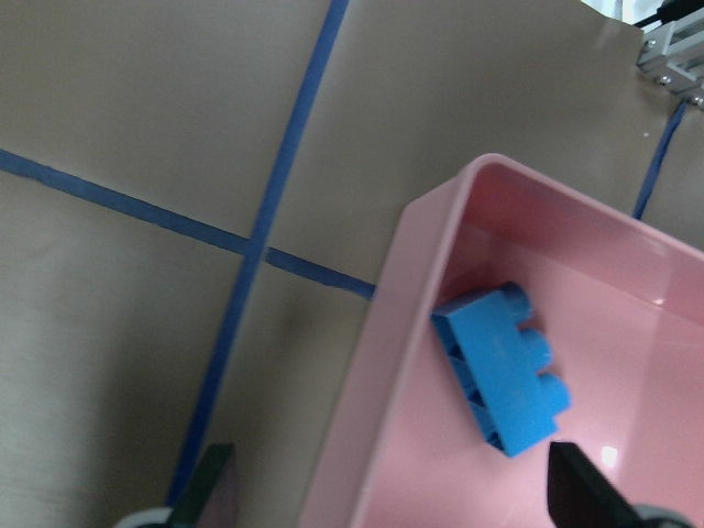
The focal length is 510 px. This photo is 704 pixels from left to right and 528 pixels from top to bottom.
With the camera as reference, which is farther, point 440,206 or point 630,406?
point 630,406

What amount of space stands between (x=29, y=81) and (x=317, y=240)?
6.92 inches

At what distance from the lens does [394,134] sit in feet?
1.049

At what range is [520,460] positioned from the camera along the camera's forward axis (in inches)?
13.52

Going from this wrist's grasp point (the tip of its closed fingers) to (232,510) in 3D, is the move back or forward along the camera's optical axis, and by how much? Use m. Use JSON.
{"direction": "back", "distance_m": 0.018}

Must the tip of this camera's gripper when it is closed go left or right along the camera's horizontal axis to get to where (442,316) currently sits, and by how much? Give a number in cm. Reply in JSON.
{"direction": "right", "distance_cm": 3.9}

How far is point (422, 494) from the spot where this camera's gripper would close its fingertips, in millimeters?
192

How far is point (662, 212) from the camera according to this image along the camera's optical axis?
0.370 meters

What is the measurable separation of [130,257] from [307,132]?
12.5 centimetres

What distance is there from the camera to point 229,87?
295 millimetres

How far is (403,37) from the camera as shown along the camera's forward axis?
319 millimetres

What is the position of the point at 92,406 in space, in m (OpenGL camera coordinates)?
(-0.146, -0.078, -0.283)

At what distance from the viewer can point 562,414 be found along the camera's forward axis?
0.349 m

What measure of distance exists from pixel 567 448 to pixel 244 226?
21.5 centimetres

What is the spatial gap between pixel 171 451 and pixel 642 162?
368 mm

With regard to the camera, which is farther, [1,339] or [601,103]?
[601,103]

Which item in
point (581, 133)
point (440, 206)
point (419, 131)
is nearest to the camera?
point (440, 206)

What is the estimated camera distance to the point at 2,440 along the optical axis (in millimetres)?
273

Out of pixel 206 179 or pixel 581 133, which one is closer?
pixel 206 179

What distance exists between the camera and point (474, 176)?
22.1cm

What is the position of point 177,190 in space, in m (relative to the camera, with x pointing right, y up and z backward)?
(-0.101, 0.043, -0.290)

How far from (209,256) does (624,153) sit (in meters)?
0.292

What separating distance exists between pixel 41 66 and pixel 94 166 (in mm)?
58

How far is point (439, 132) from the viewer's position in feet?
1.072

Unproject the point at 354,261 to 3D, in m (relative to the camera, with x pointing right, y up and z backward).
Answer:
(0.000, 0.003, -0.316)

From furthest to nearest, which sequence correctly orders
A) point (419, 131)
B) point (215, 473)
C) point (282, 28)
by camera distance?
point (419, 131) → point (282, 28) → point (215, 473)

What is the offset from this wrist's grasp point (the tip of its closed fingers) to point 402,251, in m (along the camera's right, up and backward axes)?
(0.014, 0.066, -0.127)
